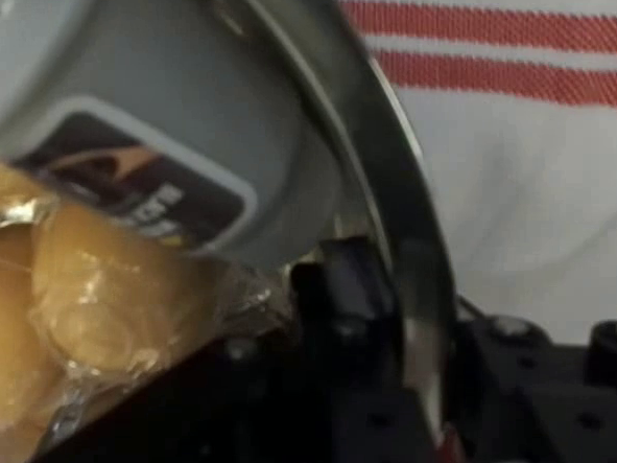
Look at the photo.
[INFO] pixel [594, 171]-pixel [187, 155] closer to camera: Pixel [187, 155]
[INFO] distance camera to pixel [595, 392]: 10.9 centimeters
[INFO] depth to pixel [164, 285]: 17.4 centimeters
